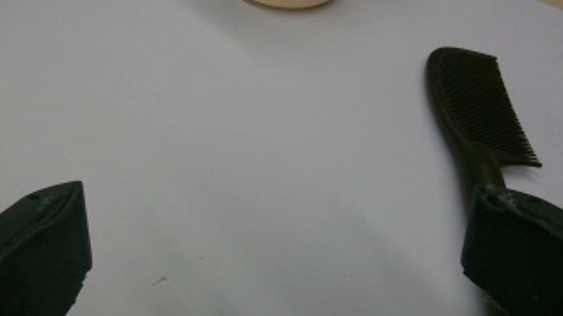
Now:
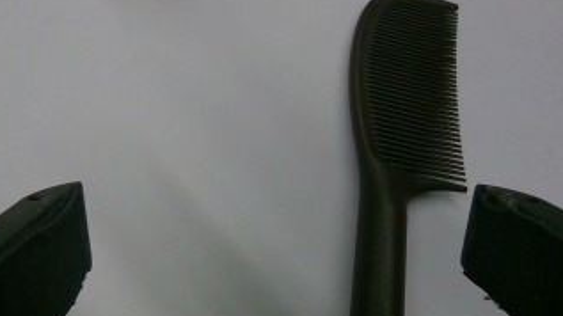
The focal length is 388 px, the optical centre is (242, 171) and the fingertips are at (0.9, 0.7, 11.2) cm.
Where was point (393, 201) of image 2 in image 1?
[489, 165]
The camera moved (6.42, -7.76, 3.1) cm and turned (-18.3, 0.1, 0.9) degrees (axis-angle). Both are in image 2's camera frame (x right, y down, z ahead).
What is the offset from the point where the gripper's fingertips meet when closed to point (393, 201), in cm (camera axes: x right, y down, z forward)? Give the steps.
In image 1: (489, 165)
Lens distortion: small
Without the rotation = (489, 165) rotated by (18.3, -0.1, -0.9) degrees = (502, 32)
Parallax in y = 32 − 201 = -169 px
Pixels from centre = 32 − 171 = -139 px
Depth = (focal length × move down − pixels from centre × move ahead) ÷ parallax = (388 × (-7.76) − (-139) × 3.1) ÷ (-169) = (-3010.88 − (-430.9)) ÷ (-169) = -2579.98 ÷ (-169) = 15.3 cm
Right of the camera = (x − centre x) × depth ÷ focal length = (393 − 242) × 15.3 ÷ 388 = 6.0 cm
Down from the camera = (y − centre y) × depth ÷ focal length = (201 − 171) × 15.3 ÷ 388 = 1.2 cm
From the fingertips = (right, down, depth) − fingertips = (6.0, 1.2, 15.3) − (0.9, 0.7, 11.2) = (5.1, 0.5, 4.1) cm
Is that point where the fingertips would close? no
